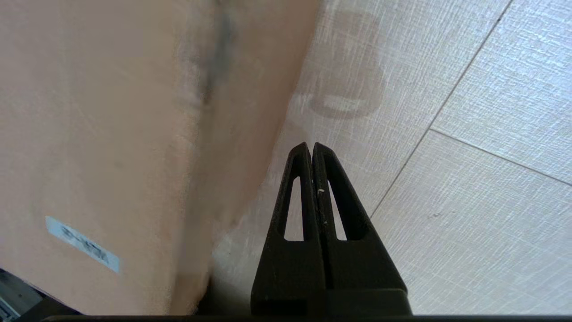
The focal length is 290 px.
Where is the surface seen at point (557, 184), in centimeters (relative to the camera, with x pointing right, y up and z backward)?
(18.0, -1.5, -19.1)

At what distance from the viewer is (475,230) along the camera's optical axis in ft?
0.754

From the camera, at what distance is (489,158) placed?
196 mm

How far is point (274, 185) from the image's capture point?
0.902ft

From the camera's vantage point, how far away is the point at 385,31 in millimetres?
177

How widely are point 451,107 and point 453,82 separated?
17 millimetres

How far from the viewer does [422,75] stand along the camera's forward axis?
0.603ft

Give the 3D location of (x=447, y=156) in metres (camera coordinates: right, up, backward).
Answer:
(0.114, 0.004, -0.206)

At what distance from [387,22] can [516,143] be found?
0.375 feet

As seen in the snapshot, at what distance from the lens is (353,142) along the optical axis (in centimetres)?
22.5

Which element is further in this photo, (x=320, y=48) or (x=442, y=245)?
(x=442, y=245)

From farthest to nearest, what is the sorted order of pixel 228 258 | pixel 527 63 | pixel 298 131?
1. pixel 228 258
2. pixel 298 131
3. pixel 527 63

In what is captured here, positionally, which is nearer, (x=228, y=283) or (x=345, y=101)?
(x=345, y=101)

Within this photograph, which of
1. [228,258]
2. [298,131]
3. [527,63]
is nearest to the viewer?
[527,63]

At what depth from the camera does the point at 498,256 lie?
235 millimetres

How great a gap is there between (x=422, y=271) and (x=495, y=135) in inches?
5.77

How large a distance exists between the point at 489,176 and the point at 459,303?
14.8cm

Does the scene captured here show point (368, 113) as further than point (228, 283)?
No

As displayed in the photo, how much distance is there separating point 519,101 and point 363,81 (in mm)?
93

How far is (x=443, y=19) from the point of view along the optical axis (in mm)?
164

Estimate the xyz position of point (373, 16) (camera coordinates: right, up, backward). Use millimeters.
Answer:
(52, 88, -175)

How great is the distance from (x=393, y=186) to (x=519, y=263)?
0.391ft

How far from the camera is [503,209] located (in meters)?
0.212
